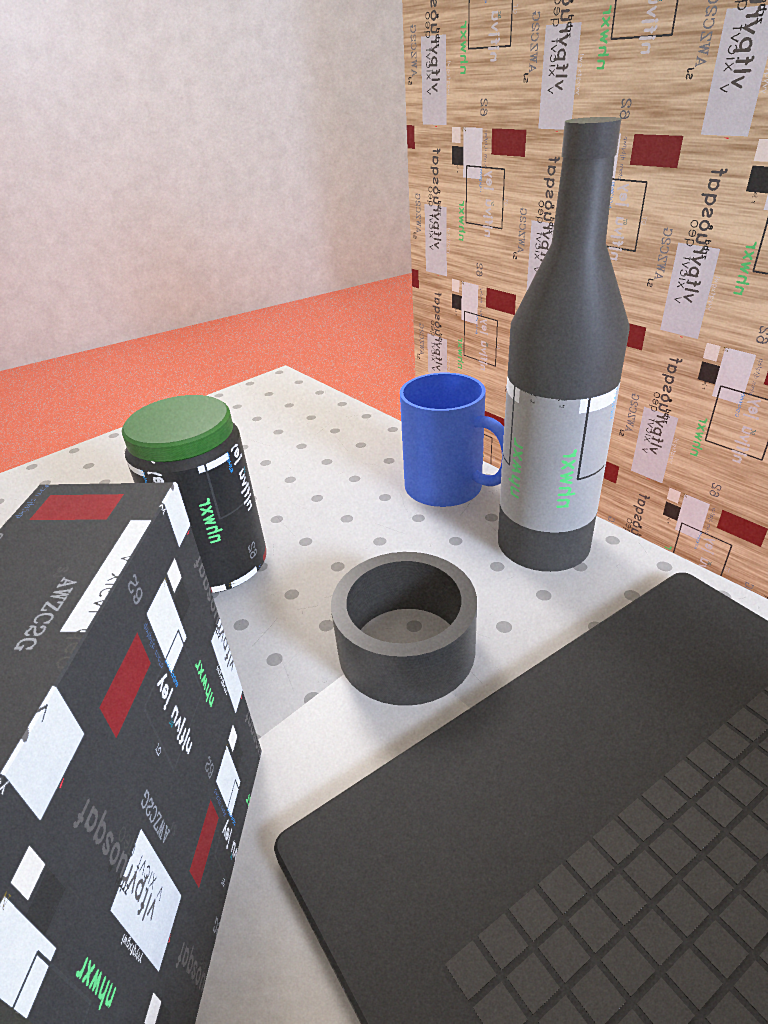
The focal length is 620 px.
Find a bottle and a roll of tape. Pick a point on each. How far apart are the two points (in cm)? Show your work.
Bottle: pixel (565, 367), depth ≈ 39.0 cm
Roll of tape: pixel (405, 662), depth ≈ 37.5 cm
Offset across the image ≈ 20.8 cm
Depth offset = 39.0 - 37.5 = 1.5 cm
Straight-line distance = √(offset across the image² + depth offset²) = √(20.8² + 1.5²) = 20.9 cm
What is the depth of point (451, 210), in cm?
83.8
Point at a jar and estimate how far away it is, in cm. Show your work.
Location: (204, 479)
Opposite edges: (166, 398), (230, 588)
Size in pixels = √((230 - 166)² + (588 - 398)²) = 200 px
Real size ≈ 15.3 cm
Depth = focal length · real size / size in pixels = 620 · 15.3 / 200 = 47.4 cm
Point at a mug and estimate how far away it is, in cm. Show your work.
Location: (445, 438)
Opposite edges: (449, 373), (456, 504)
Size in pixels = √((456 - 449)² + (504 - 373)²) = 131 px
Real size ≈ 12.0 cm
Depth = focal length · real size / size in pixels = 620 · 12.0 / 131 = 56.8 cm
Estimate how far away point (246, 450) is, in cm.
67.4
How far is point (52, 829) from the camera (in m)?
0.176
